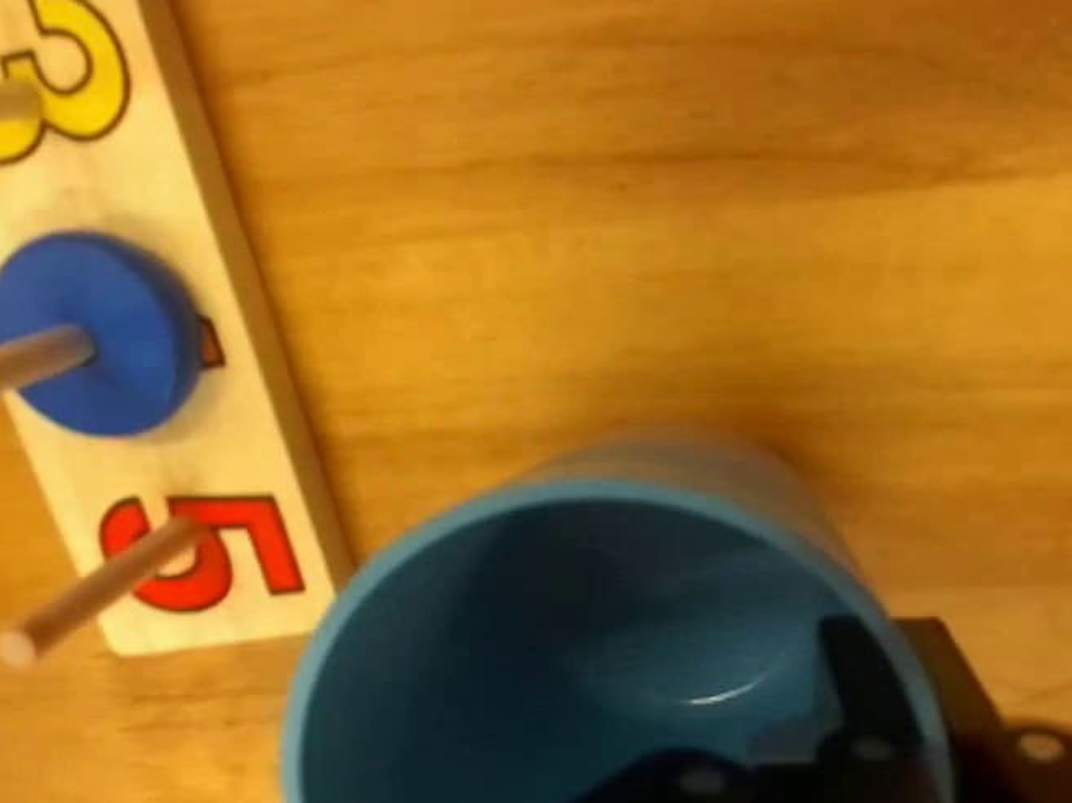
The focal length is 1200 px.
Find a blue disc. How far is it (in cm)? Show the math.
Location: (79, 279)
Opposite edges: (93, 233), (93, 435)
Apparent span = 435 - 233 = 202 px
Real span: about 3.7 cm
Depth = focal length * real span / apparent span = 1200 * 3.7 / 202 = 22.0 cm
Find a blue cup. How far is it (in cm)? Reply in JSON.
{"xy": [574, 631], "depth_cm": 21.6}
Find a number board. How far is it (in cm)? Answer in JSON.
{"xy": [100, 167], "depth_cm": 21.4}
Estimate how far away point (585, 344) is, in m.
0.227
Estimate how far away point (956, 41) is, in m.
0.198
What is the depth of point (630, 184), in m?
0.214
